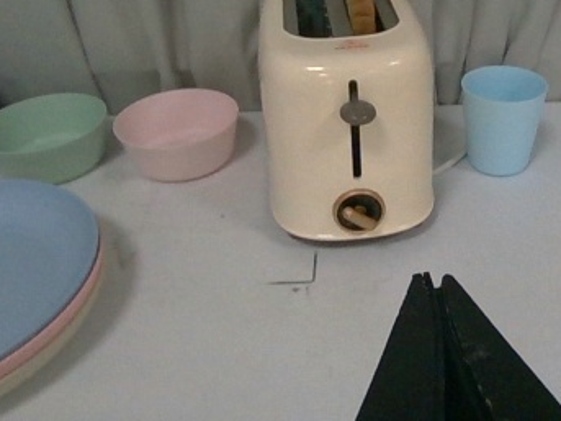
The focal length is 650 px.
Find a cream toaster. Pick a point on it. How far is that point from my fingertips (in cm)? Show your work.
Where the fingertips would meet: at (405, 287), depth ≈ 10.0 cm
Cream toaster: at (347, 99), depth ≈ 45.2 cm
Ahead = object depth − fingertip depth = 45.2 − 10.0 = 35.2 cm
Right of the fingertips ≈ -1.2 cm
Down from the fingertips ≈ -5.1 cm
Distance = √(ahead² + right² + down²) = √(35.2² + (-1.2)² + (-5.1)²) = 35.6 cm
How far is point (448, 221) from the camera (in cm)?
55.0
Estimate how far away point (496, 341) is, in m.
0.081
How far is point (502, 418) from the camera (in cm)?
6.9
